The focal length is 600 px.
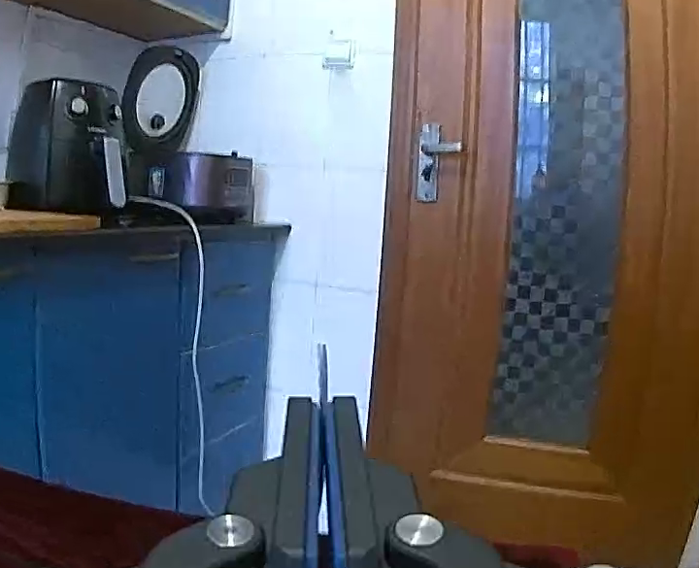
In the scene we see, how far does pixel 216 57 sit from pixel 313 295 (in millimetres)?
719

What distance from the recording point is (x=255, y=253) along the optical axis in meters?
1.444

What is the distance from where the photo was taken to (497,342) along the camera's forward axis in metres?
1.344

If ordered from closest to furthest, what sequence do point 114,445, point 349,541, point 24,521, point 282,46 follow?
point 349,541 → point 24,521 → point 114,445 → point 282,46

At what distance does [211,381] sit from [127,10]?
3.062 feet

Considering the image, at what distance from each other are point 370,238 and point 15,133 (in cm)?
86.4

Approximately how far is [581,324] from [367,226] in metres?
0.562

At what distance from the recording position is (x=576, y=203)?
4.113ft

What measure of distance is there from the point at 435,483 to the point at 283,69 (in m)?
1.129

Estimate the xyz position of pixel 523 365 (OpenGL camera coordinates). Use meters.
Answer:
(0.404, -0.190, -1.334)

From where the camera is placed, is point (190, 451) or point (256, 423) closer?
point (190, 451)

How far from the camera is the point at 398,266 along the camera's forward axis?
4.612 ft

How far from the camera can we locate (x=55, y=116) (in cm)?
103.1

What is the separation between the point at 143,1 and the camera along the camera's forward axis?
123.3cm

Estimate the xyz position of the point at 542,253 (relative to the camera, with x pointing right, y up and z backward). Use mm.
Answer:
(435, 65, -1294)

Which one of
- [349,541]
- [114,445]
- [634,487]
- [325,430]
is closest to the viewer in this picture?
[349,541]

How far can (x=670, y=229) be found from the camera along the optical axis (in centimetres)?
117.8

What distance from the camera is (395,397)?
1438 mm

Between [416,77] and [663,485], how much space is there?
1.139m

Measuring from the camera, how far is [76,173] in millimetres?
1084

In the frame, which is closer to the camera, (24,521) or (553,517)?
(24,521)

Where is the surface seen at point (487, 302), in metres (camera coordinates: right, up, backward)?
(0.317, -0.043, -1.343)

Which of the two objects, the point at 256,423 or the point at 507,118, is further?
the point at 256,423
